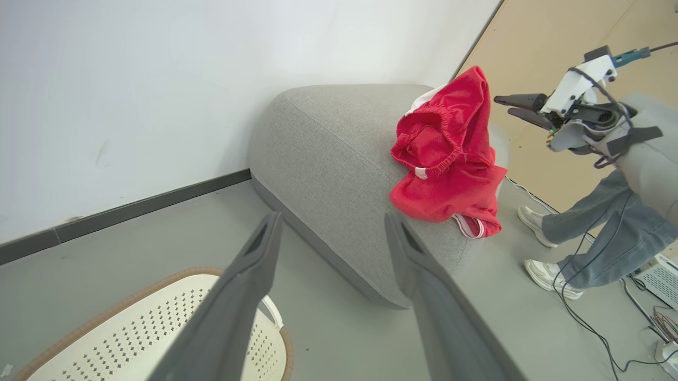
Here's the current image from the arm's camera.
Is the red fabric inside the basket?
No, the red fabric is on the grey cushioned seat.
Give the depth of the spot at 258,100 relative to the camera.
~24.4 inches
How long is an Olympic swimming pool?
50 metres
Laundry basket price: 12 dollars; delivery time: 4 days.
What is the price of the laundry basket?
The laundry basket costs 12 dollars.
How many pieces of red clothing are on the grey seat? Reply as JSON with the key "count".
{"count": 1}
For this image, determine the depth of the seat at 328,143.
~20.5 inches
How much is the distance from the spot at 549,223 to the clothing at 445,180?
~44.6 inches
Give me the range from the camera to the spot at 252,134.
~25.6 inches
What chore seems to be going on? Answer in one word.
Laundry
